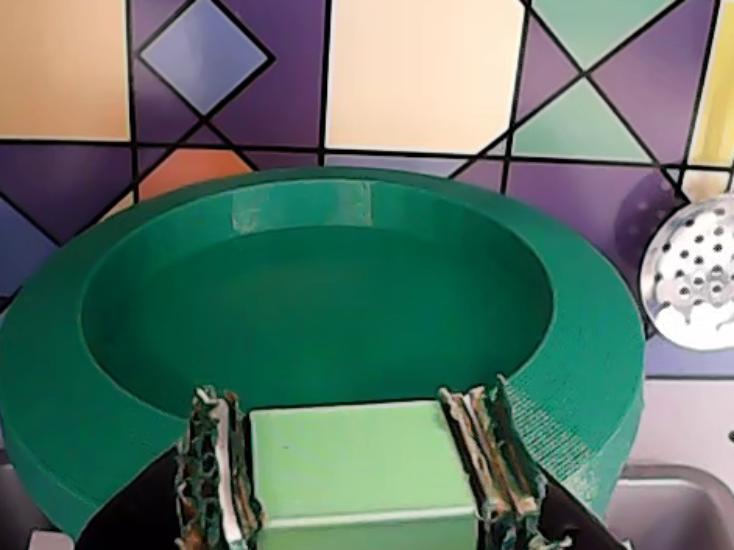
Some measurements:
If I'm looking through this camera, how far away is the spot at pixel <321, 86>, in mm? Approx. 302 millimetres
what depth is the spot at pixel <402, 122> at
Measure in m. Approx. 0.309 metres
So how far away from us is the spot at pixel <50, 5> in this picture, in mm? Approx. 287 millimetres
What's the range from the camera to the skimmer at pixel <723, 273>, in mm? Approx. 317 millimetres
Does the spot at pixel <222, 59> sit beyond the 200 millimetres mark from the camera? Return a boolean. True
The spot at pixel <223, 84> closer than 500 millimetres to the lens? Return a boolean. True
